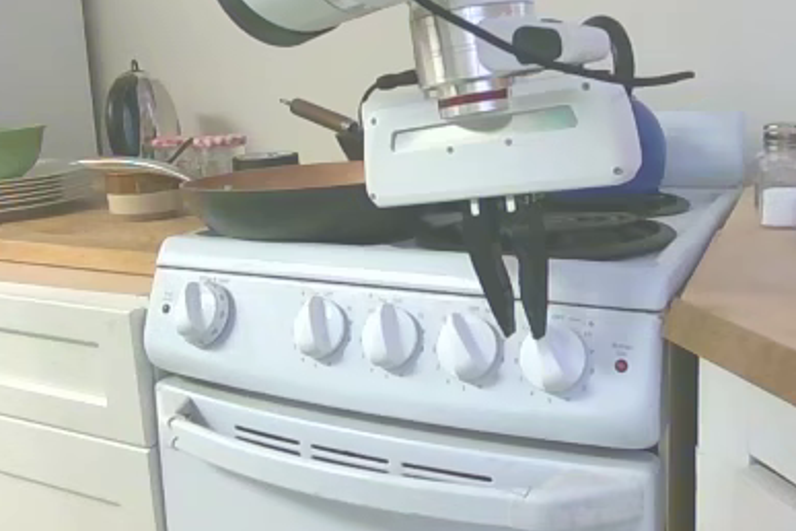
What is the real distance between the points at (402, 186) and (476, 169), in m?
0.062
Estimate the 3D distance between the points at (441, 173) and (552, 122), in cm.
9.0
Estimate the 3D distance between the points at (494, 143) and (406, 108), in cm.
7.3
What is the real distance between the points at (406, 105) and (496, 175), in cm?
8.5
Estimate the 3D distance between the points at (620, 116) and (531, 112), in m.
0.058
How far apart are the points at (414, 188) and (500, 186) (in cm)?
6.8
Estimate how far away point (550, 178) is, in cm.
52.5
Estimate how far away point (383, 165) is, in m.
0.593
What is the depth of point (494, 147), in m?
0.543
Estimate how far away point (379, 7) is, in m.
0.483
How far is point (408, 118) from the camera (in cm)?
57.7
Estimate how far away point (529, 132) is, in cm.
52.9
